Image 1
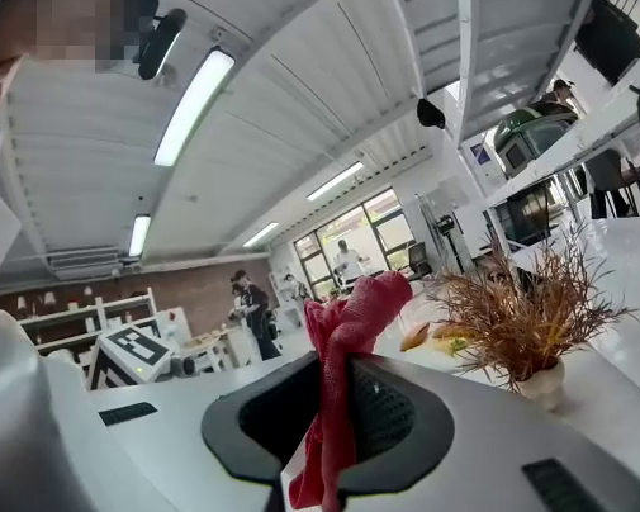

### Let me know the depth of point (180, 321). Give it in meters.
Roughly 3.28 m

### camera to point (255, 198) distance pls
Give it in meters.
Roughly 3.50 m

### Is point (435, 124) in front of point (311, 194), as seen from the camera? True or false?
True

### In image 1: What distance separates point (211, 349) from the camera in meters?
Roughly 1.82 m

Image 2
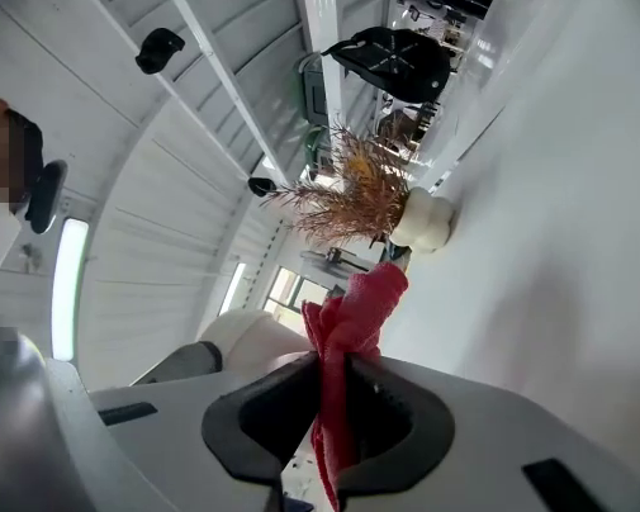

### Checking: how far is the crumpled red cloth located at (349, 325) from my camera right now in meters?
Roughly 0.10 m

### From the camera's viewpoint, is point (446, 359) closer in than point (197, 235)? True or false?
True

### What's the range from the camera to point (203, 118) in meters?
Roughly 0.89 m

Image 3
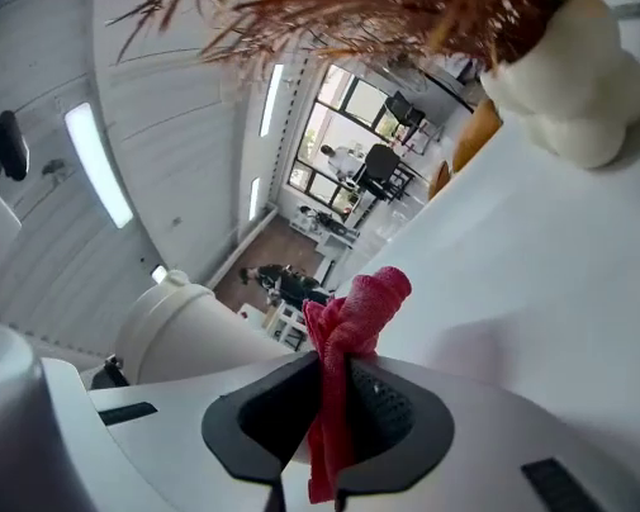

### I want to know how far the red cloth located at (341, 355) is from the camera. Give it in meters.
Roughly 0.09 m

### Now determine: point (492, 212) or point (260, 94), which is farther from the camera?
Point (260, 94)

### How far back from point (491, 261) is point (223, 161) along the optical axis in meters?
Roughly 2.85 m

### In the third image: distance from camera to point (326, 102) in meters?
Roughly 3.69 m

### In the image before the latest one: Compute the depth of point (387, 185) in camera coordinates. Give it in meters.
Roughly 0.25 m

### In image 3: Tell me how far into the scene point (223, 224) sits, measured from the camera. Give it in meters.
Roughly 4.18 m

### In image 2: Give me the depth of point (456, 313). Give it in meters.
Roughly 0.17 m

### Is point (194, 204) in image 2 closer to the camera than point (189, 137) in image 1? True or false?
False

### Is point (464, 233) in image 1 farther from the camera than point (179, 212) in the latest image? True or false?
True

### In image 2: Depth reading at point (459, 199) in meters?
Roughly 0.26 m

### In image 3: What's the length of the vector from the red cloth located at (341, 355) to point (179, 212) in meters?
Roughly 3.45 m

